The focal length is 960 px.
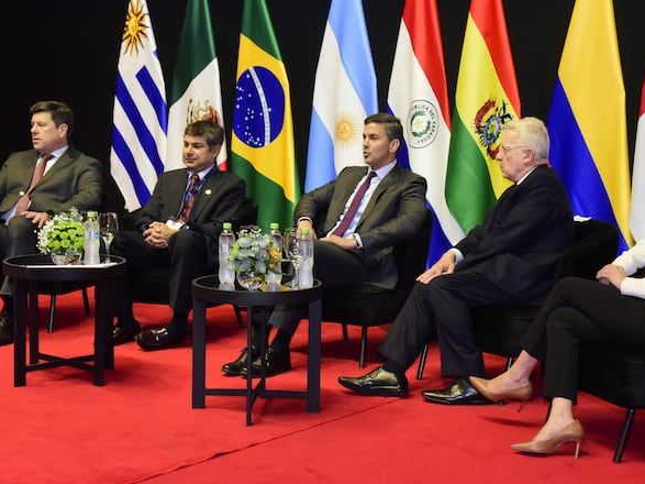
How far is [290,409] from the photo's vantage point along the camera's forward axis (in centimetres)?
387

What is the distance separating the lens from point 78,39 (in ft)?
26.1

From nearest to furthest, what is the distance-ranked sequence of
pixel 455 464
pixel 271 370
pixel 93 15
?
pixel 455 464, pixel 271 370, pixel 93 15

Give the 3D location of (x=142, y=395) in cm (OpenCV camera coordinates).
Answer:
(-75, 64, 405)

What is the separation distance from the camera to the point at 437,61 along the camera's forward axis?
5.31 metres

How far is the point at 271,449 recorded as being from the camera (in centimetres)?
332

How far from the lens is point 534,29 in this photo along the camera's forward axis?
17.8 feet

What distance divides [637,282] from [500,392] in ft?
2.38

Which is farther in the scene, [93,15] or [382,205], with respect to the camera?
[93,15]

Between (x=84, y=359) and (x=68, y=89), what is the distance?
4208 millimetres

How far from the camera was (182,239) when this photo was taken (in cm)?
490

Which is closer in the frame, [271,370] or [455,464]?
[455,464]

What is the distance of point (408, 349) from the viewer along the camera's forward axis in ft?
13.3

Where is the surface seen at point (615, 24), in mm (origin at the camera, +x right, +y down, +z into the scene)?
(1562, -1156, 5081)

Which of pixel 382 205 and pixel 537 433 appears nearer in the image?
pixel 537 433

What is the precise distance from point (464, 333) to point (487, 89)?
1658mm

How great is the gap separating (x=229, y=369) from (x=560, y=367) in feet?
5.48

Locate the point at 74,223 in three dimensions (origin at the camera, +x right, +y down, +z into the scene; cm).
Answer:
(-109, -8, 427)

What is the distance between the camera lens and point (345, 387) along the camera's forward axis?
4198 millimetres

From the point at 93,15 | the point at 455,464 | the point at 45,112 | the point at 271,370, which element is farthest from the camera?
the point at 93,15

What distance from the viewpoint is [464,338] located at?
3.96m

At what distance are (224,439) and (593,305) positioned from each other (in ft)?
4.54

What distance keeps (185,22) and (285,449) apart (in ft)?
12.3
